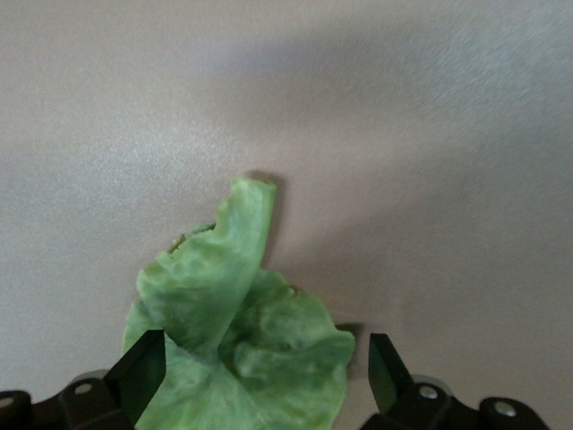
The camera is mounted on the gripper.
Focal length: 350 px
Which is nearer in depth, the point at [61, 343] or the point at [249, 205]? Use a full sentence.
Of the two, the point at [61, 343] and the point at [249, 205], the one nearest the camera is the point at [249, 205].

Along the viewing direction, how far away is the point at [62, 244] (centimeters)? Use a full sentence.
The point at [62, 244] is at a depth of 14.7 centimeters.

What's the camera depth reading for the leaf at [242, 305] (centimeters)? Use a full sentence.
The distance between the lens and the leaf at [242, 305] is 14.7 centimeters.

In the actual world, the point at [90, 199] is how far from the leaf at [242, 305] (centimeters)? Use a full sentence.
The distance from the point at [90, 199] to the leaf at [242, 305] is 7.6 centimeters.

